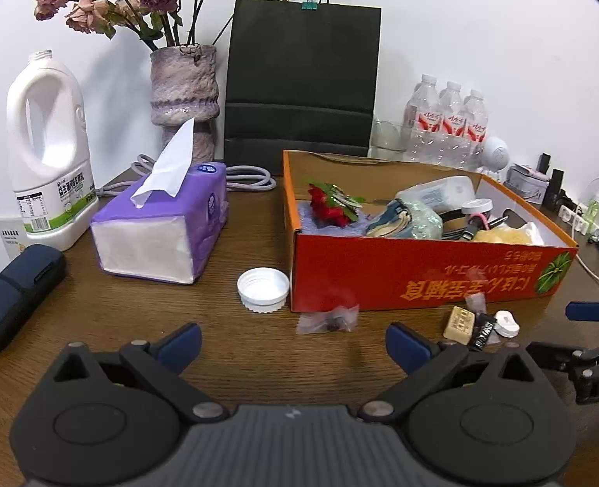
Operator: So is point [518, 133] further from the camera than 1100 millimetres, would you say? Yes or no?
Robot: no
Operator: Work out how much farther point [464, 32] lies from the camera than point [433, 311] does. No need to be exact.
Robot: approx. 213 millimetres
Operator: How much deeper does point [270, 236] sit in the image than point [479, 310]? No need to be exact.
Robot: approx. 107 millimetres
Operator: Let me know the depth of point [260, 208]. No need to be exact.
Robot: approx. 374 millimetres
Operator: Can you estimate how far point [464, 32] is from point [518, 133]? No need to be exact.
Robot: approx. 293 millimetres
